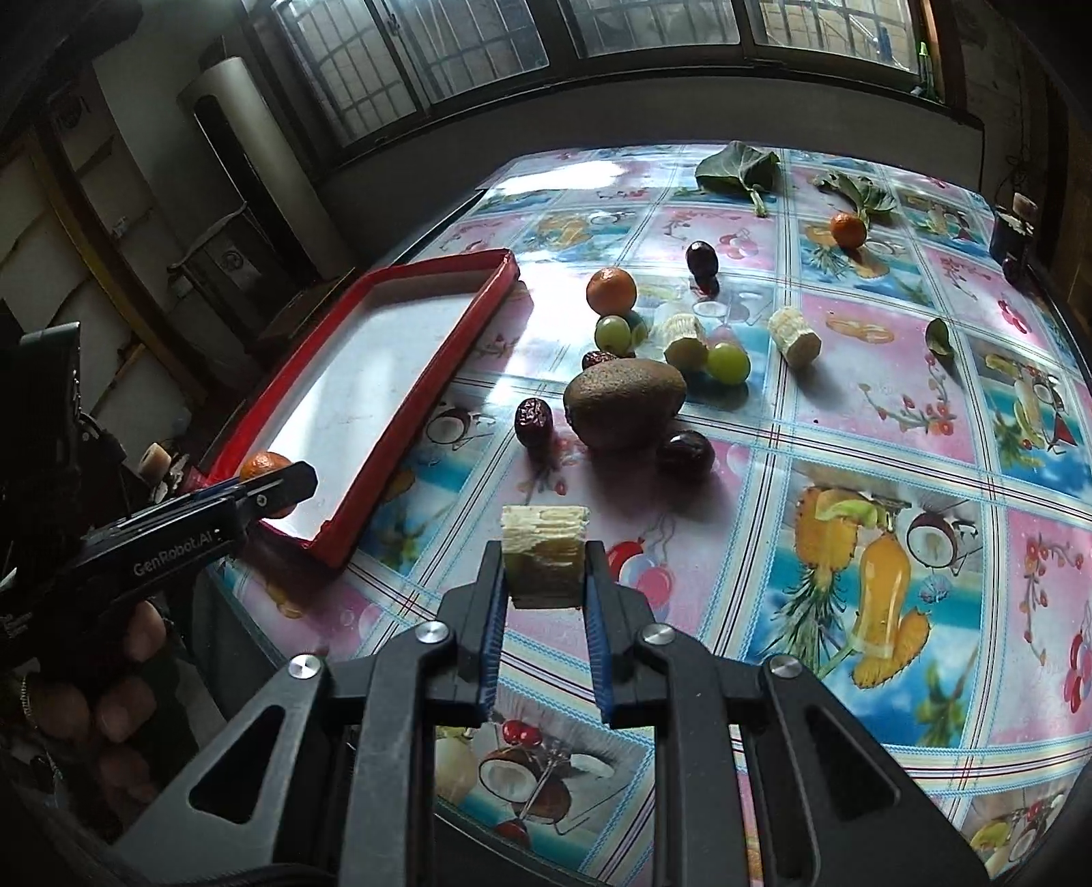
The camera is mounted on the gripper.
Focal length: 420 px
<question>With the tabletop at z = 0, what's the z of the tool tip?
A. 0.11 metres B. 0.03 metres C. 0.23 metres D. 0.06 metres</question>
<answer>D</answer>
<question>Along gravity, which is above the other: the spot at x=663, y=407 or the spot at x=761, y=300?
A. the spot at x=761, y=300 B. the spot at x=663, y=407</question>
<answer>B</answer>
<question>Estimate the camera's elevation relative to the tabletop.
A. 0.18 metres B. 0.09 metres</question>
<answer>A</answer>
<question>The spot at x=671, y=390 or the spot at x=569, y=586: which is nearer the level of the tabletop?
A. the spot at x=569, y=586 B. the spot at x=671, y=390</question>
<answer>B</answer>
